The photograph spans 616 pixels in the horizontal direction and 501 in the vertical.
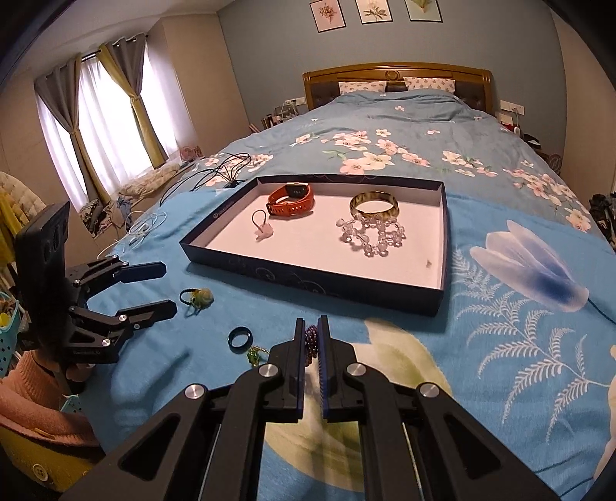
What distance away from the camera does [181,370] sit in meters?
0.173

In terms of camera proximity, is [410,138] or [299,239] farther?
[410,138]

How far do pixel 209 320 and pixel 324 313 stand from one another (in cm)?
11.2

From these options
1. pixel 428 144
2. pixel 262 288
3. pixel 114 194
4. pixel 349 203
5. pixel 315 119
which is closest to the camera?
pixel 262 288

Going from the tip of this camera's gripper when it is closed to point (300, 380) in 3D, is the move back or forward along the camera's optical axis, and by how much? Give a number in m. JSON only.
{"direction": "back", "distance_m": 0.055}

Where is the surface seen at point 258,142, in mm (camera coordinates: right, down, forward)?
(-279, -688, 1155)

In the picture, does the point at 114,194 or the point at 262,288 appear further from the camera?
the point at 114,194

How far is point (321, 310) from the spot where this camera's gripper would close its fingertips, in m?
0.066

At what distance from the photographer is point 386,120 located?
93.1 centimetres

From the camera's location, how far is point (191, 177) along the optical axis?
0.958 meters

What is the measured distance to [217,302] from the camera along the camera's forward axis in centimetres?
22.6

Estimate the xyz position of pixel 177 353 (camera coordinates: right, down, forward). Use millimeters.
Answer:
(-124, 82, 187)

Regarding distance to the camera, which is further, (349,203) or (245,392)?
(349,203)

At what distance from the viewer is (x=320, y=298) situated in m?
0.203

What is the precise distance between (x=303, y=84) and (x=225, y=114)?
3.264ft

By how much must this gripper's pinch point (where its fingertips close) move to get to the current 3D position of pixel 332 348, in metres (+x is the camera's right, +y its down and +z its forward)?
(0.008, -0.004, -0.038)

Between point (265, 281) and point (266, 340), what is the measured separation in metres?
0.068

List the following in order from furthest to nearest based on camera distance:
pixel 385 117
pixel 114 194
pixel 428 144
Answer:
pixel 114 194 → pixel 385 117 → pixel 428 144

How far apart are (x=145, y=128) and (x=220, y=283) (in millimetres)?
2645

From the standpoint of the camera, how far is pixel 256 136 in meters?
1.253

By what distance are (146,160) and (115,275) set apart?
2.633 meters

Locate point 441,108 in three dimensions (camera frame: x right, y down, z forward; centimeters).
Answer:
(90.5, -108.0, 115.9)

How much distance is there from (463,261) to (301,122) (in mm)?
1421

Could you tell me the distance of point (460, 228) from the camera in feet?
0.748

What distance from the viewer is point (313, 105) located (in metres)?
2.005

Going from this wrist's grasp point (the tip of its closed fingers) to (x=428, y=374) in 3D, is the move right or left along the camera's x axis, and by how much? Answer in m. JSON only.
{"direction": "right", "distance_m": 0.079}

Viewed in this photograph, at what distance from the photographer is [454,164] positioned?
1.885 feet
